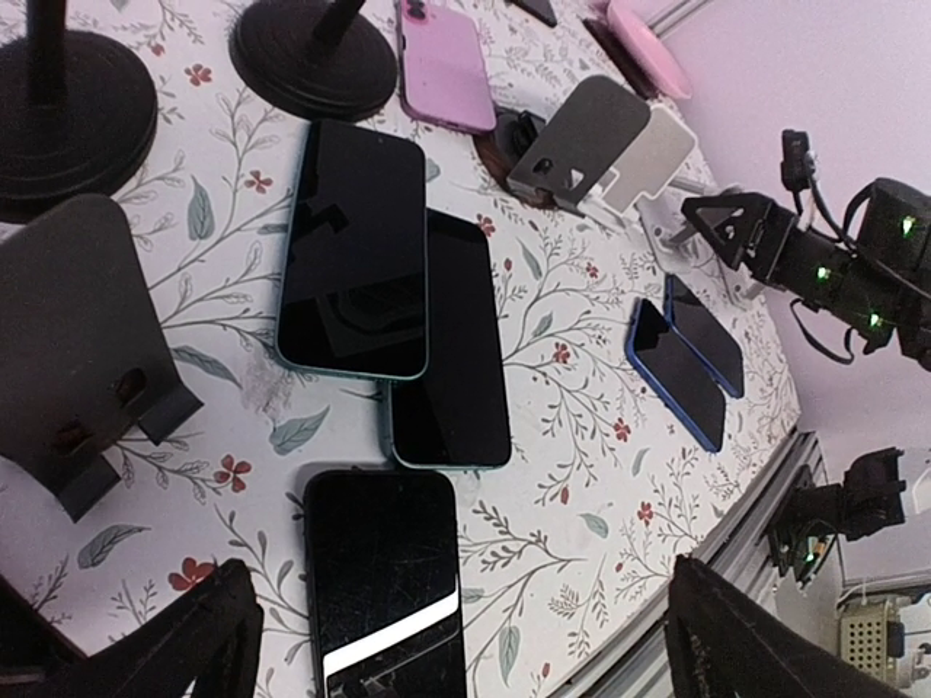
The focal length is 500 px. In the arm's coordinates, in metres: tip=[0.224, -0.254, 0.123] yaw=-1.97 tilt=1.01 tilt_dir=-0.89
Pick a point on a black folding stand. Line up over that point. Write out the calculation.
Black folding stand: at (89, 371)
Where the gripper would land: (289, 560)
Gap right in the picture ≈ -0.085 m
Gap up in the picture ≈ 0.051 m
Picture right, in the arm's axes = (cos(yaw), sin(yaw)) = (cos(-1.97), sin(-1.97)) = (-0.389, -0.921)
Picture up, in the arm's axes = (-sin(yaw), cos(yaw)) = (0.921, -0.389)
Move = gap right * picture right + gap up * picture up = -0.085 * (-0.389, -0.921) + 0.051 * (0.921, -0.389) = (0.080, 0.058) m
Goal = tip + move = (0.224, -0.254) + (0.080, 0.058) = (0.304, -0.196) m
Distance to move = sqrt(0.080^2 + 0.058^2) = 0.099 m
Lined up to begin with (within 0.02 m)? 0.099 >= 0.02, so no
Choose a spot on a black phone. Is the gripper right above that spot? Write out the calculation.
Black phone: at (380, 530)
Where the gripper would land: (289, 560)
Gap right in the picture ≈ 0.037 m
Gap up in the picture ≈ 0.016 m
Picture right, in the arm's axes = (cos(yaw), sin(yaw)) = (cos(-1.97), sin(-1.97)) = (-0.389, -0.921)
Picture up, in the arm's axes = (-sin(yaw), cos(yaw)) = (0.921, -0.389)
Move = gap right * picture right + gap up * picture up = 0.037 * (-0.389, -0.921) + 0.016 * (0.921, -0.389) = (0.000, -0.040) m
Goal = tip + move = (0.224, -0.254) + (0.000, -0.040) = (0.224, -0.294) m
Distance to move = sqrt(0.000^2 + (-0.040)^2) = 0.040 m
Lined up (within 0.02 m)? 0.040 >= 0.02, so no
